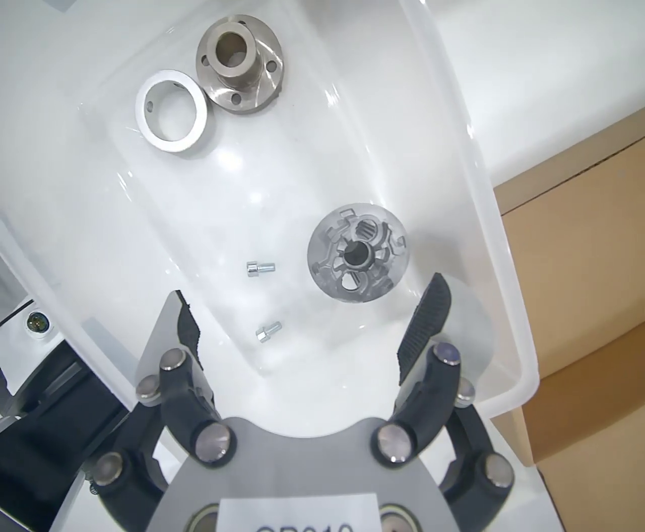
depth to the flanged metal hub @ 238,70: 0.139 metres
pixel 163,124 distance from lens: 0.170 metres
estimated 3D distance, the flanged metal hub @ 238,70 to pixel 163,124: 0.072 metres
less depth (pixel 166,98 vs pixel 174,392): pixel 174,392
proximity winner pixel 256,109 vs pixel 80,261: pixel 256,109
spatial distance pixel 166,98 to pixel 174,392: 0.192 metres
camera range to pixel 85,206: 0.188 metres
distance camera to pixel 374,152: 0.177 metres
